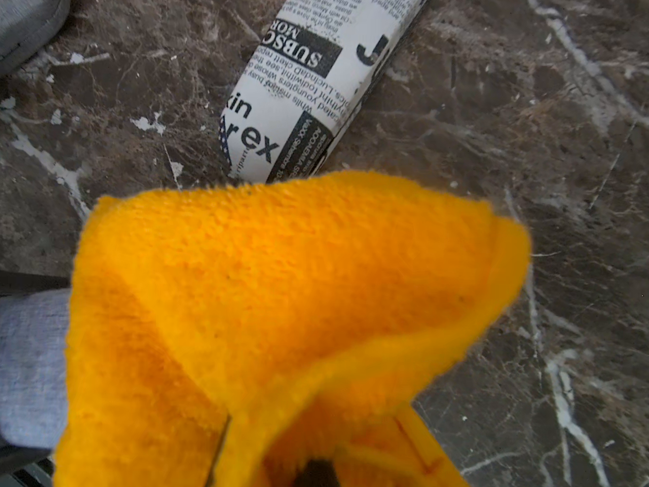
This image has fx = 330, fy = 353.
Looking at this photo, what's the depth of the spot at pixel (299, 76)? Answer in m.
0.16 m.
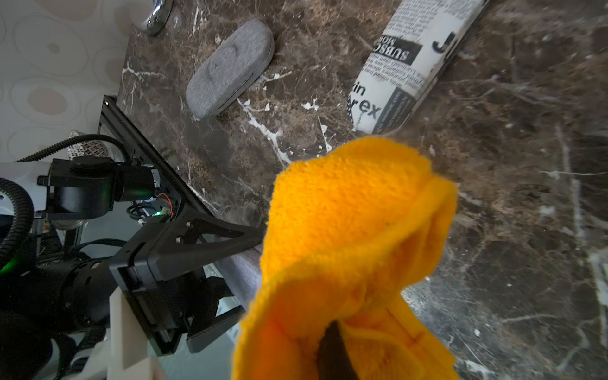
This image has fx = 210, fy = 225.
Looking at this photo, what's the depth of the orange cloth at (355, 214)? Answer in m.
0.08 m.
